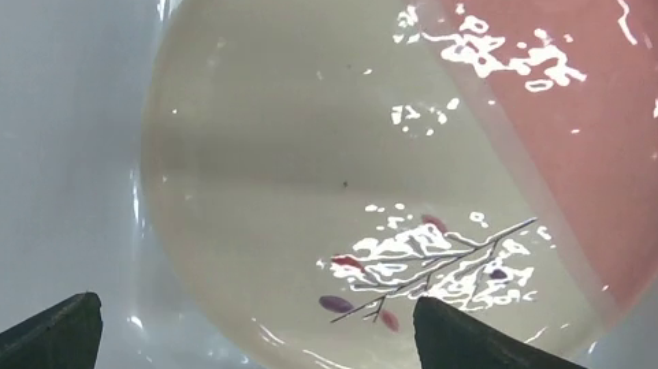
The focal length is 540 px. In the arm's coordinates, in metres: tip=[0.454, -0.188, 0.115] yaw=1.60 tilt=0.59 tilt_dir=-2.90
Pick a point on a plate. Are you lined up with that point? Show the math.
Plate: pixel (406, 105)
Going straight down, the gripper lands at: (286, 227)
Error right in the image ≈ 0.046 m
Error up in the image ≈ 0.051 m
Image right, in the arm's axes = (cos(yaw), sin(yaw)) = (cos(1.60), sin(1.60)) = (-0.029, 1.000)
Image up, in the arm's axes = (-sin(yaw), cos(yaw)) = (-1.000, -0.029)
Move = error right · image right + error up · image up = 0.046 · (-0.029, 1.000) + 0.051 · (-1.000, -0.029) = (-0.052, 0.045) m
Goal = tip + move = (0.454, -0.188) + (-0.052, 0.045) = (0.402, -0.143) m
Distance to move = √((-0.052)² + 0.045²) = 0.069 m
Lined up (within 0.02 m)? 0.069 ≥ 0.02, so no
